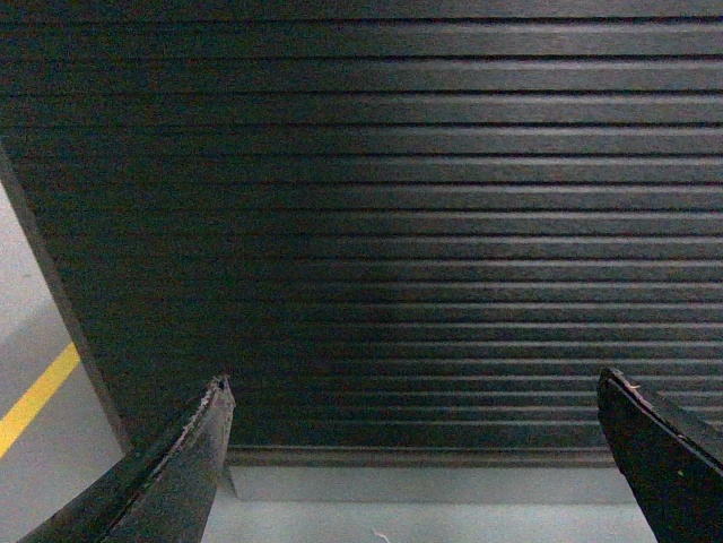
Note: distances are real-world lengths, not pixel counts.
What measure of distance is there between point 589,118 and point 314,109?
201 mm

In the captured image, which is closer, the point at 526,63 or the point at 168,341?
the point at 526,63

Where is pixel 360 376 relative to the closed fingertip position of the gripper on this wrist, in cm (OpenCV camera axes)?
(-2.1, 7.3, 35.8)

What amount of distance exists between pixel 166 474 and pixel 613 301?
1.376 feet

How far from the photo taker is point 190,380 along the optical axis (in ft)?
1.512

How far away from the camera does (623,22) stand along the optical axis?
0.994 ft

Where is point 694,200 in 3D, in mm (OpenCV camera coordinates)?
(254, -64, 357)

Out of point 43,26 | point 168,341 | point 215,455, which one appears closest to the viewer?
point 215,455

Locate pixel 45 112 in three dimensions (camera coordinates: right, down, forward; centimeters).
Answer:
(-24.1, -12.4, 33.2)

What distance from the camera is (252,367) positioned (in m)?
0.456

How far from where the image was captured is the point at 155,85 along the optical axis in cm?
32.1

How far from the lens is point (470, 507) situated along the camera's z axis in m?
0.602

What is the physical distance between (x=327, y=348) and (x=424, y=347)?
0.094 meters

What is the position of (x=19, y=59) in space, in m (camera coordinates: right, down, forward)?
(-0.244, -0.154, 0.313)

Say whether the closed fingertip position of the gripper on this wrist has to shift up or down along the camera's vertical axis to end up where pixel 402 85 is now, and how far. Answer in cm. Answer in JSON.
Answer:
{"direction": "up", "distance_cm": 16.2}

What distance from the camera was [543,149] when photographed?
13.54 inches

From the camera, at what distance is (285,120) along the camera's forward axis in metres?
0.333

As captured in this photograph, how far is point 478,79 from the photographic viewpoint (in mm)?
321

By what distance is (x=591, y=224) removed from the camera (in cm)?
36.8

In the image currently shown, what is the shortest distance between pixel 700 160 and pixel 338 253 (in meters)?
0.289

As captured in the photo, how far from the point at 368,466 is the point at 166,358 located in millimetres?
271

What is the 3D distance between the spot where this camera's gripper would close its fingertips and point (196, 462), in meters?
0.046

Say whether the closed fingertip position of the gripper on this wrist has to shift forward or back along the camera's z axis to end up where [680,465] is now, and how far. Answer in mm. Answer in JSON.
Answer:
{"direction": "back", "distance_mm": 25}

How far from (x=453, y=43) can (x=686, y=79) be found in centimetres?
16.7

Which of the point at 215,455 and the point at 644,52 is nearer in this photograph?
the point at 215,455

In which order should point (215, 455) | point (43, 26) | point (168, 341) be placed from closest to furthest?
point (215, 455), point (43, 26), point (168, 341)
